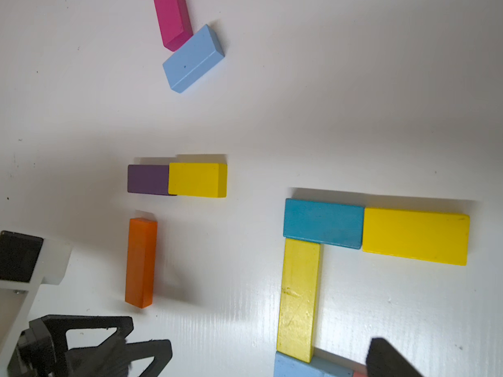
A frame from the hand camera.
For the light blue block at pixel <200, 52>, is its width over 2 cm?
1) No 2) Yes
2

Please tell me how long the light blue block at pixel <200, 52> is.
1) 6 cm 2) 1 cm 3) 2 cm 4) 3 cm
1

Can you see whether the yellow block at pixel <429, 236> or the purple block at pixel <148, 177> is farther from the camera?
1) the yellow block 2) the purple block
2

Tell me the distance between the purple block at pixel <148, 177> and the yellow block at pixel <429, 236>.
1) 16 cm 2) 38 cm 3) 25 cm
3

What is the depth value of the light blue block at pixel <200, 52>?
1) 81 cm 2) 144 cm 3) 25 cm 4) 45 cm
3

